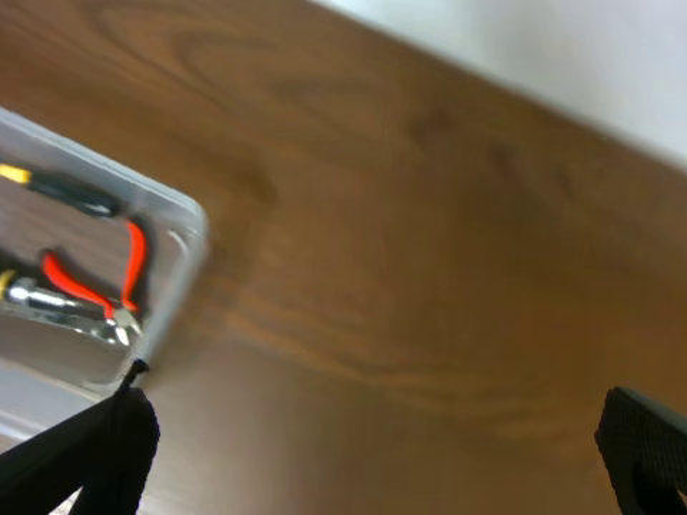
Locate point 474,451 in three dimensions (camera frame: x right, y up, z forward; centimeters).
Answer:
(12.2, -18.1, 42.4)

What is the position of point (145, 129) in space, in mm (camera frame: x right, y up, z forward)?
(-183, 119, 442)

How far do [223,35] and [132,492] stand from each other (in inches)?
18.32

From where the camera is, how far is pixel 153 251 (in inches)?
16.64

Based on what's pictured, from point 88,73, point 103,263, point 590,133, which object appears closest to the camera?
point 103,263

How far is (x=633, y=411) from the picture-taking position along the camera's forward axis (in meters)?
0.081

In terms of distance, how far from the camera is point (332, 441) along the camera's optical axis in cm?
41.3

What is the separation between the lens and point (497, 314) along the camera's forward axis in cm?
44.9

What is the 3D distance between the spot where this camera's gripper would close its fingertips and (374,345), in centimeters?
34.1

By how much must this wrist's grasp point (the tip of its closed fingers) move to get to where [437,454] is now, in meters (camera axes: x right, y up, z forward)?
(0.080, -0.146, 0.326)

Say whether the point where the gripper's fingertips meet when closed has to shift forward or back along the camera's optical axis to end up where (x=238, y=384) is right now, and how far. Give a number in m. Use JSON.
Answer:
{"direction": "forward", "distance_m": 0.318}

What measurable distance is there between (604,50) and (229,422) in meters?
0.476

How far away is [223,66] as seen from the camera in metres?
0.460

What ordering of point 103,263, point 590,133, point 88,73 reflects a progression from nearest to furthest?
point 103,263
point 88,73
point 590,133

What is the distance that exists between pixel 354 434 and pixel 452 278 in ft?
0.566

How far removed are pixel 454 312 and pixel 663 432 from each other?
0.377 metres

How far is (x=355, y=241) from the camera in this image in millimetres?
446

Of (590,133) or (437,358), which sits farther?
(590,133)

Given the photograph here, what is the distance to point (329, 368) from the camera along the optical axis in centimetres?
42.4

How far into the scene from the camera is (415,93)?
0.479 metres

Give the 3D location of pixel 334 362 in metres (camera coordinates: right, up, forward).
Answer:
(-0.008, -0.096, 0.425)

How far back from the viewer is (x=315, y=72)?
47.0 cm

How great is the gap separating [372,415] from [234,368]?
0.430 feet

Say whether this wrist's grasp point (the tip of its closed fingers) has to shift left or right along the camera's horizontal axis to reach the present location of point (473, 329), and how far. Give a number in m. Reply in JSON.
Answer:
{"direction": "right", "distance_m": 0.120}
